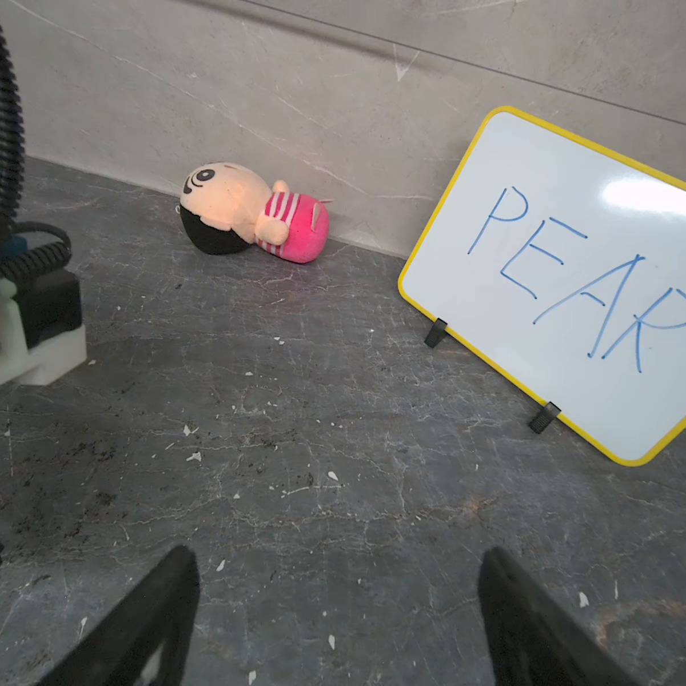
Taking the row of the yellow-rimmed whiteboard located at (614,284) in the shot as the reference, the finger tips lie below it.
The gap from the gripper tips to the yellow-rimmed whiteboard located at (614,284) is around 37 centimetres.
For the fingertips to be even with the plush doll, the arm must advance 38 centimetres.
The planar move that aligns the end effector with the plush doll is 12 centimetres to the left and 2 centimetres up.
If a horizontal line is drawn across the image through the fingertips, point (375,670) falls below it.
